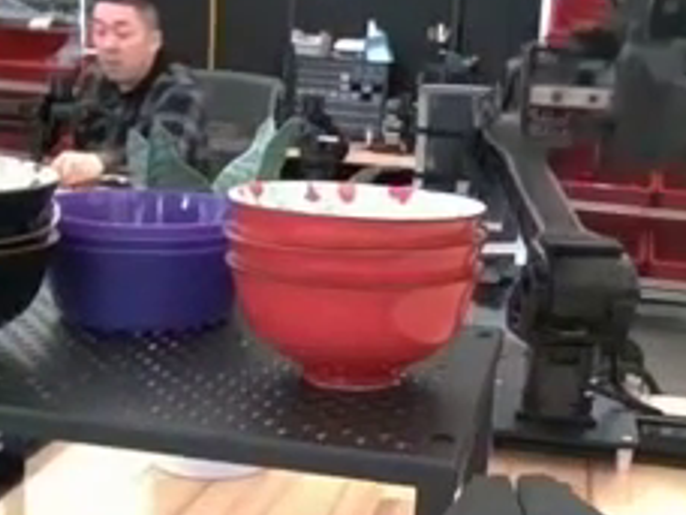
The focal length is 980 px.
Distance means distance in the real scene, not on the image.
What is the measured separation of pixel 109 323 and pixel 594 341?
388 mm

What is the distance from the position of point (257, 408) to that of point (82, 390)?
78mm

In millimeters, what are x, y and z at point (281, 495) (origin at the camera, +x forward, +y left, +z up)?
(642, 40, -158)

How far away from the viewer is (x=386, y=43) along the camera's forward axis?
4.552 meters

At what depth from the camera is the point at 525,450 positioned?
733 millimetres

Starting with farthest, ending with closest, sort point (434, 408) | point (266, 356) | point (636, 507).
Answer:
point (636, 507) > point (266, 356) > point (434, 408)

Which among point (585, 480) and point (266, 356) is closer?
point (266, 356)

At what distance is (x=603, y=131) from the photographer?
562mm

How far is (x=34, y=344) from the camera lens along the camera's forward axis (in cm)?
48.6

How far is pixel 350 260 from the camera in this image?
405 mm

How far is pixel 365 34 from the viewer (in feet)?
14.773

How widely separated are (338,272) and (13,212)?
14.0cm

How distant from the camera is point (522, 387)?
0.798 metres

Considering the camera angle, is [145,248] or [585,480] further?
[585,480]

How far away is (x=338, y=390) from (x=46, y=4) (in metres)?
4.479

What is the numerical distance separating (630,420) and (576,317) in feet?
0.356

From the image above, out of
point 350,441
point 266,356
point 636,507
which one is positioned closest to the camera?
point 350,441

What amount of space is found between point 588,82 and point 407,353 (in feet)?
0.744

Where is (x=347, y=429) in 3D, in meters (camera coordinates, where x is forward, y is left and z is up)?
(0.389, -0.002, -0.069)

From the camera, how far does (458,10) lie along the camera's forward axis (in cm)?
448.2

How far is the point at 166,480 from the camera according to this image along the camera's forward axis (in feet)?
2.172

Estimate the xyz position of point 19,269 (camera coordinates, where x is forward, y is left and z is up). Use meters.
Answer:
(0.444, 0.141, -0.006)
